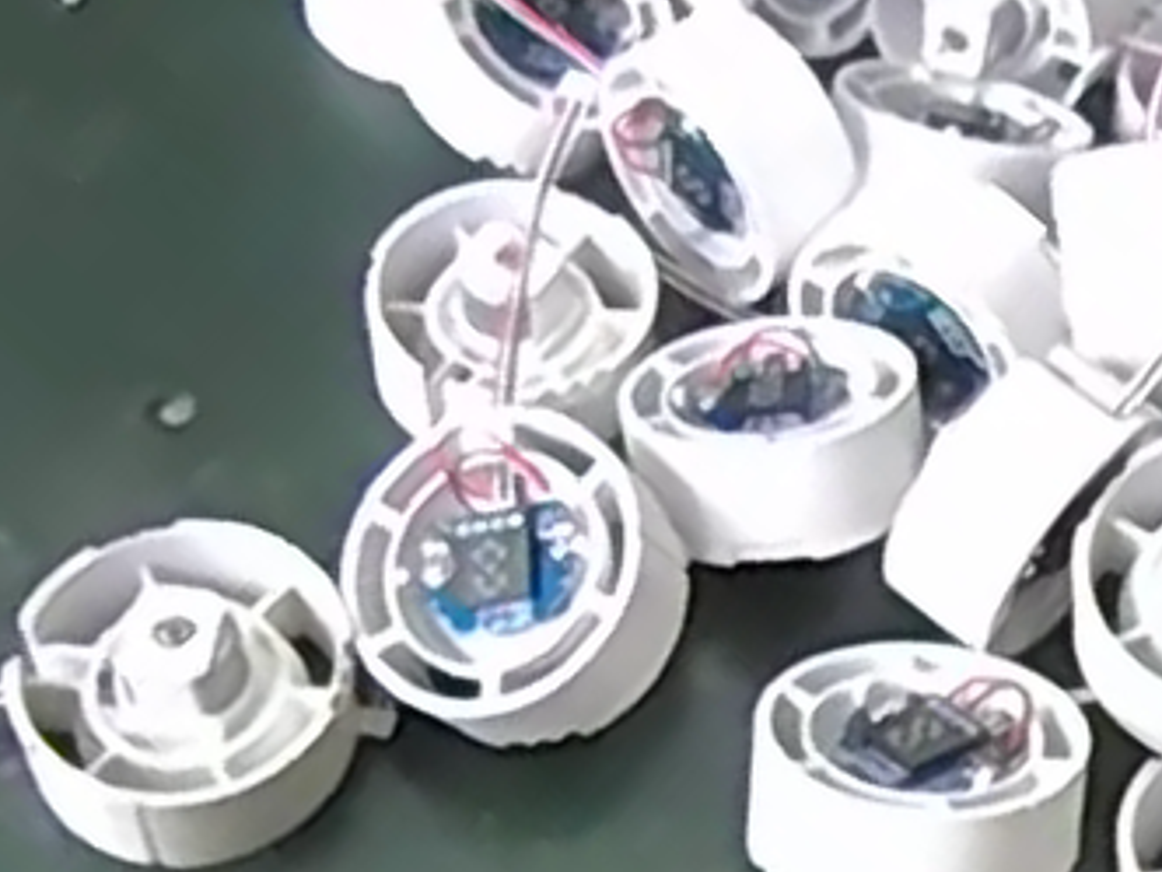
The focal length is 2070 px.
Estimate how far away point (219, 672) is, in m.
0.333
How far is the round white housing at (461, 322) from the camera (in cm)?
40.6
